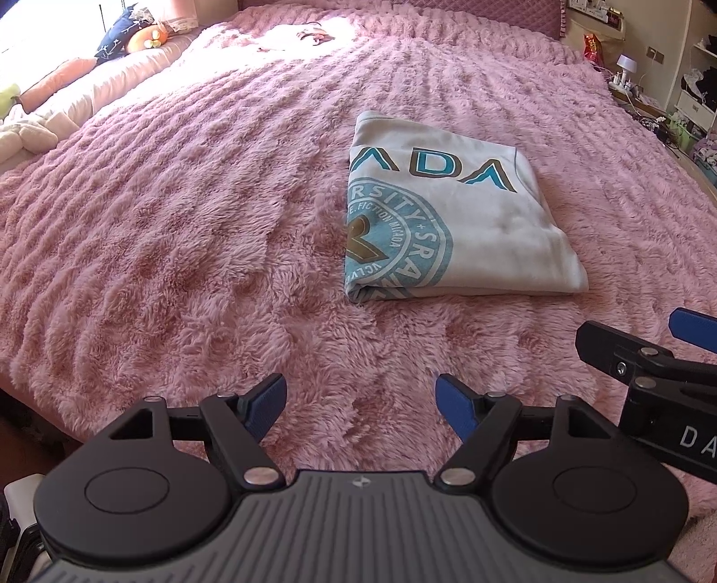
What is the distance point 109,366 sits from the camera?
0.817 ft

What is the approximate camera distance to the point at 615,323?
0.276 metres

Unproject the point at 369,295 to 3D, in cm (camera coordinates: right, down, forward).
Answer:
(0.9, -0.3, 29.9)

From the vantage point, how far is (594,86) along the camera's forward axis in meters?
0.916

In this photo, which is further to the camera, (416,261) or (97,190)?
(97,190)

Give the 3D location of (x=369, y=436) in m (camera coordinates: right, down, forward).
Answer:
(0.007, 0.099, 0.229)

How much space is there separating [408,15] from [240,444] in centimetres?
193.1

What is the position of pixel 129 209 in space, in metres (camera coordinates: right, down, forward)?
(-0.338, -0.132, 0.393)

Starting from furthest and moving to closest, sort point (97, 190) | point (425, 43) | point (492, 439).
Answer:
1. point (425, 43)
2. point (97, 190)
3. point (492, 439)

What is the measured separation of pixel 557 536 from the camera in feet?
0.128

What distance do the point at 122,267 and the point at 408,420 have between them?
1.158 ft

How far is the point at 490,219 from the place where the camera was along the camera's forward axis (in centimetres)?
32.3

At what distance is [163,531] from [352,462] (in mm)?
195

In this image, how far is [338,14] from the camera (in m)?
1.301

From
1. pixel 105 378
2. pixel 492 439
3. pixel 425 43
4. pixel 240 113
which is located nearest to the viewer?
pixel 492 439

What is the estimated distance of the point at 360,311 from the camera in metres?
0.292

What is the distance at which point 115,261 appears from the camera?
1.082ft

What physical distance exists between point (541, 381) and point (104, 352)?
0.405 meters

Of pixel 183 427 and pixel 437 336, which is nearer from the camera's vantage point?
pixel 183 427

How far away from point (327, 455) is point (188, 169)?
0.453m

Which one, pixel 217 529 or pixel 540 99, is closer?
pixel 217 529

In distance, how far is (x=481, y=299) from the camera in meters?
0.299

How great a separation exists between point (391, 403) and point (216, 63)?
1.342 metres
